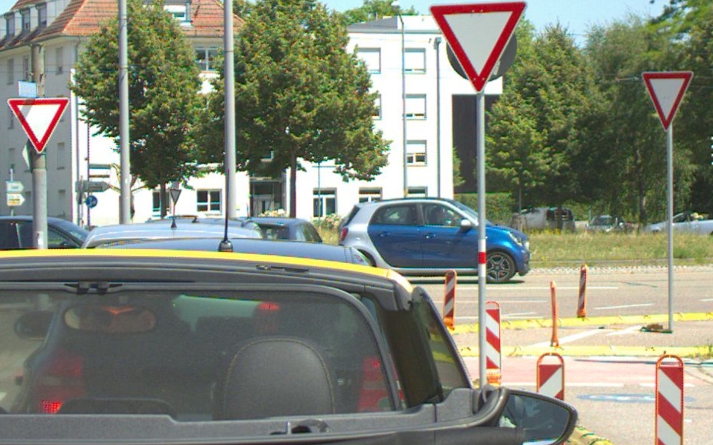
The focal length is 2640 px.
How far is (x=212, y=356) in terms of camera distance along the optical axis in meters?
4.64

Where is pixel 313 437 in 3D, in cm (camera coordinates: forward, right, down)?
(464, -8, 38)

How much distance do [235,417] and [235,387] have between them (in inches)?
2.1

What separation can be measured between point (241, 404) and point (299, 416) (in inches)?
4.4

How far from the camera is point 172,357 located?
465cm

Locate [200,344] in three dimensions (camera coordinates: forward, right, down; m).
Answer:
(4.63, -0.27, 0.21)

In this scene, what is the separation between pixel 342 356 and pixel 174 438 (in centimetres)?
33

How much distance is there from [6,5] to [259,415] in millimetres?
21218

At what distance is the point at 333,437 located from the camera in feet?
15.2

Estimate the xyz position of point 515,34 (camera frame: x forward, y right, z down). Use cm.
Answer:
(2155, 128, -152)

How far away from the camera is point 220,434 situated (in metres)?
4.61

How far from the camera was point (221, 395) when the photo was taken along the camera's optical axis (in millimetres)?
4647

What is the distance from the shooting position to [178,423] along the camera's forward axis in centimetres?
461

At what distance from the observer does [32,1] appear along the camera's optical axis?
2555 centimetres

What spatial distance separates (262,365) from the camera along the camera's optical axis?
462cm

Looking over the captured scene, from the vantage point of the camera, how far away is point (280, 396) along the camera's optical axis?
4.63m
